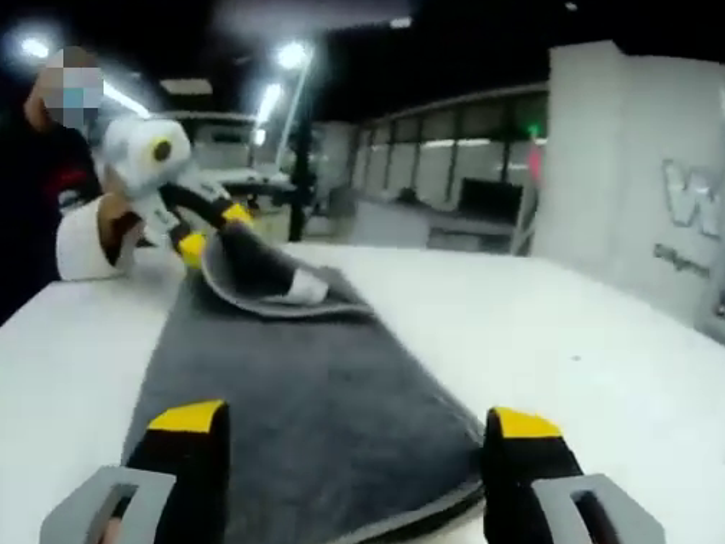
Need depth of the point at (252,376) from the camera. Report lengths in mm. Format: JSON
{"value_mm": 160}

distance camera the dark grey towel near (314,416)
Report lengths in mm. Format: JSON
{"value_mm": 138}

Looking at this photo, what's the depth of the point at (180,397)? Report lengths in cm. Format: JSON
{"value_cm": 12.9}

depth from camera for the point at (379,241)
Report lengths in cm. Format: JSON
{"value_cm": 250.8}

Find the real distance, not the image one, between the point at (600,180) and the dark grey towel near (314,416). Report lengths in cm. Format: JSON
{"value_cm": 267.1}

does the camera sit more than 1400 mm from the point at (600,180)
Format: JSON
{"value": true}

